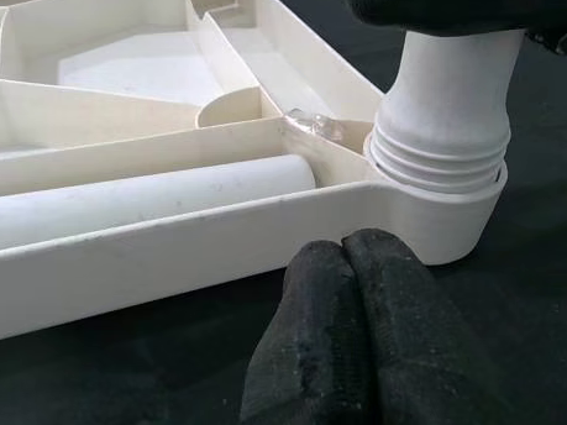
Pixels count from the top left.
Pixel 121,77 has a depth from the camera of 312 mm.
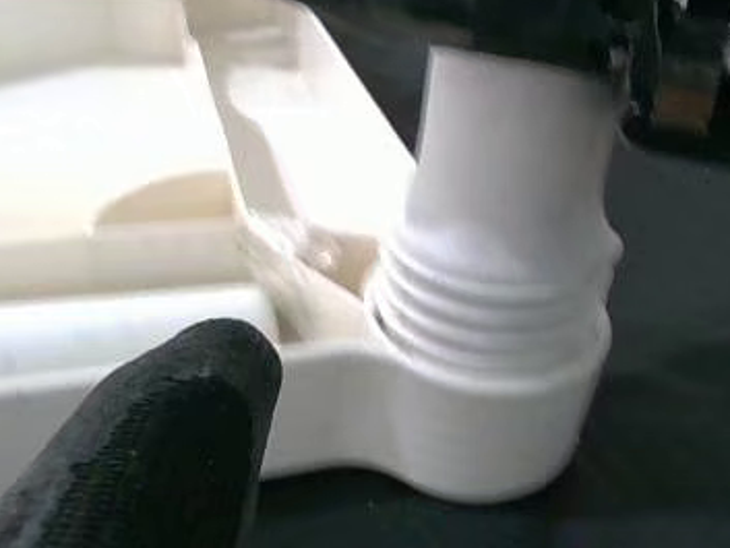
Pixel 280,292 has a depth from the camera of 205 mm.
